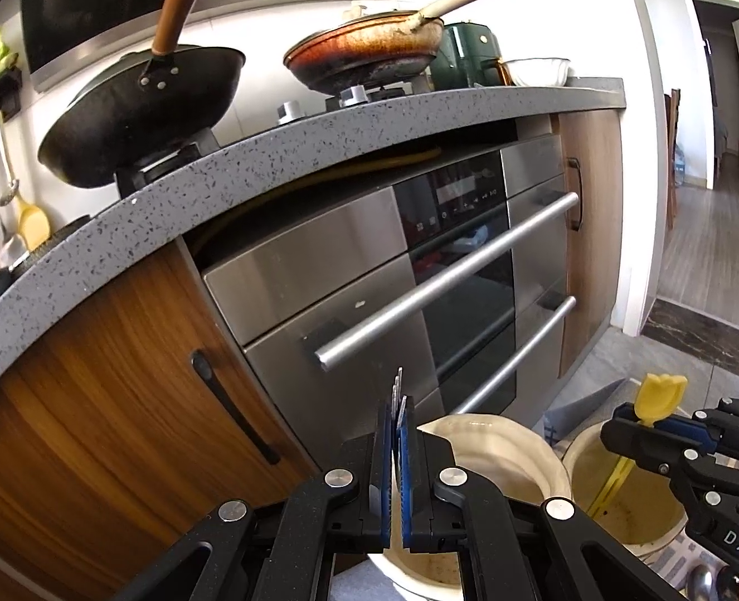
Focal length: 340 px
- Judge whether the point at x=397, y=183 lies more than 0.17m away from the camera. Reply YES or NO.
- YES
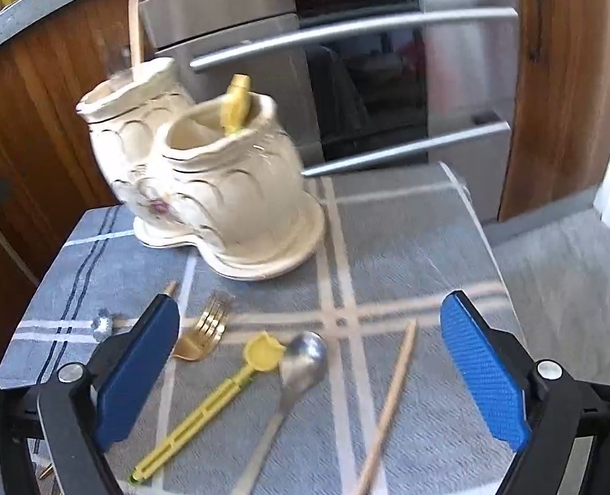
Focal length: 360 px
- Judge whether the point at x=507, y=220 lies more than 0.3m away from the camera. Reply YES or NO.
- YES
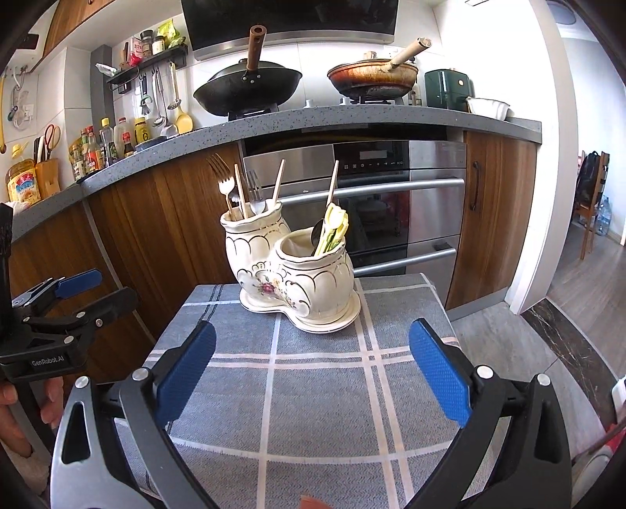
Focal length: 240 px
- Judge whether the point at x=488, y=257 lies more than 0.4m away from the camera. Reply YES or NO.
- YES
